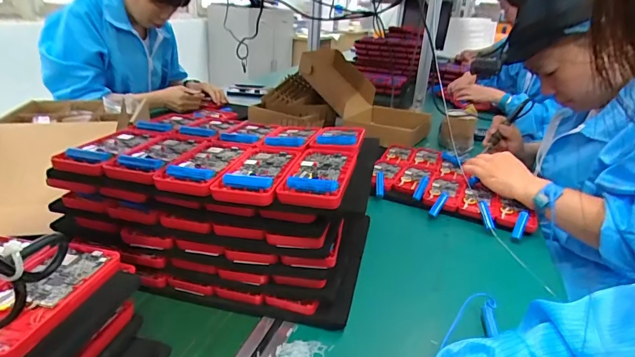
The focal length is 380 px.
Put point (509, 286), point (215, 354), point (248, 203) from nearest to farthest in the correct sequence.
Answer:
point (248, 203)
point (215, 354)
point (509, 286)

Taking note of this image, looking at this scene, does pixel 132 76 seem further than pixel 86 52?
Yes

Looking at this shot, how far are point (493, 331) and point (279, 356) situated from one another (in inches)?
10.10

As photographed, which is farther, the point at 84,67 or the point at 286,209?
the point at 84,67

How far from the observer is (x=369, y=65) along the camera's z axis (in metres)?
1.915

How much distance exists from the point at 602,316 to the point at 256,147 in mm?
379

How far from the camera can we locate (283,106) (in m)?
1.103

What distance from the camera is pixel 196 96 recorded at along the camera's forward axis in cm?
117.6

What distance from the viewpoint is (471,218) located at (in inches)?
26.90

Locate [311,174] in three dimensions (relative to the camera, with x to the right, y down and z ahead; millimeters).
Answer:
(-6, -5, 413)

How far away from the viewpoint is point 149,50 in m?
1.324

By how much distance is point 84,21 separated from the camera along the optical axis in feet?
3.589

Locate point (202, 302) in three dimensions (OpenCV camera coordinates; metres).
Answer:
(-0.138, 0.148, 0.459)

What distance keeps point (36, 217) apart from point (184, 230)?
282 millimetres

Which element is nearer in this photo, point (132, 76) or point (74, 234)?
point (74, 234)

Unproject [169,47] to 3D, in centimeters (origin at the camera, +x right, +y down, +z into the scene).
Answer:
(-55.4, -48.9, 143.4)

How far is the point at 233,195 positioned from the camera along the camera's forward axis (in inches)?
14.48

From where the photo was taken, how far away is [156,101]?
1.097 m

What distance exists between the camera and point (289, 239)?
1.302 feet

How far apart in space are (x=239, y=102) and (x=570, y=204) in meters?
1.131

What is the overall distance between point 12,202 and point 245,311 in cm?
43.3

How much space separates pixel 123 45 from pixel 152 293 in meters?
0.986

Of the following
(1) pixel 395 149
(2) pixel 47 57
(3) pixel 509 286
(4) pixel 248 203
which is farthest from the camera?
(2) pixel 47 57
